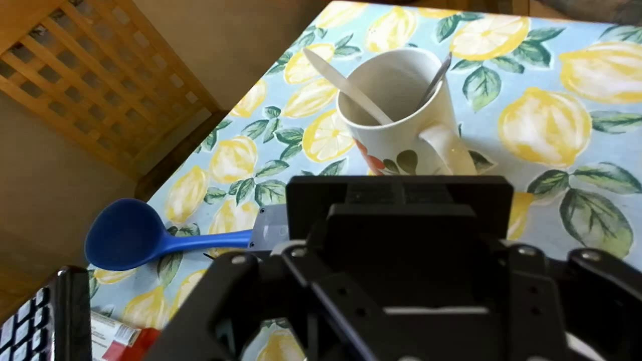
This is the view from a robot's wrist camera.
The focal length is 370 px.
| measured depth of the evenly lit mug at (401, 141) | 27cm |
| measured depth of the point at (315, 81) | 50cm |
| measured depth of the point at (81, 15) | 91cm |
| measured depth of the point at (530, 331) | 8cm |
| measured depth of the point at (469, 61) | 40cm |
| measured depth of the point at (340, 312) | 9cm |
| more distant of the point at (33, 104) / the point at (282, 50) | the point at (282, 50) |
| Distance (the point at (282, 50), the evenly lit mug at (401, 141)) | 138cm |
